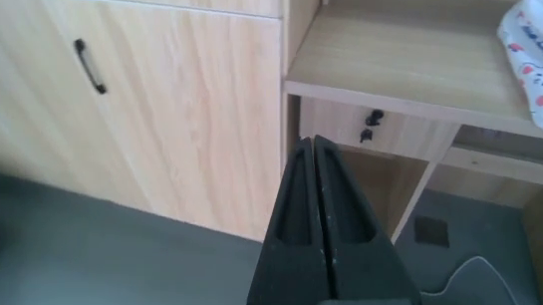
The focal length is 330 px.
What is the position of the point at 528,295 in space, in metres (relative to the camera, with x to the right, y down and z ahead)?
(0.832, 0.462, 1.012)

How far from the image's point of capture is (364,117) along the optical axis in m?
0.637

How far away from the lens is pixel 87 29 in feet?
2.134

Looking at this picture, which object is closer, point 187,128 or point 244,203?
point 187,128

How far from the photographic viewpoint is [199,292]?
1025 millimetres

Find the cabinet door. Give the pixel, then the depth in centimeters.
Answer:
(160, 96), 72.6 centimeters

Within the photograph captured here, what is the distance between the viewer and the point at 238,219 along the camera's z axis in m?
1.015

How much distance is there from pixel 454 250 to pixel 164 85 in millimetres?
1080

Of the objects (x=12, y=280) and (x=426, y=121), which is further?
(x=12, y=280)

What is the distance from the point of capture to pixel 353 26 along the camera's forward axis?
29.52 inches

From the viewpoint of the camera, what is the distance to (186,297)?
101.6 centimetres

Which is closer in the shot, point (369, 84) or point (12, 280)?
point (369, 84)

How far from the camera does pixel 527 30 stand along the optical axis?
1.978 feet

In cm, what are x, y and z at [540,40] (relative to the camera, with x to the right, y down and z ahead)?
(48.4, -20.2, 57.8)

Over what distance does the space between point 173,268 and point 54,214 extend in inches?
20.60

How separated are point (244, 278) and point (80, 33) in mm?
809

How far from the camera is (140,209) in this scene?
3.726ft

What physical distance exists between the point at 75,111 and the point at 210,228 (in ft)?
1.845
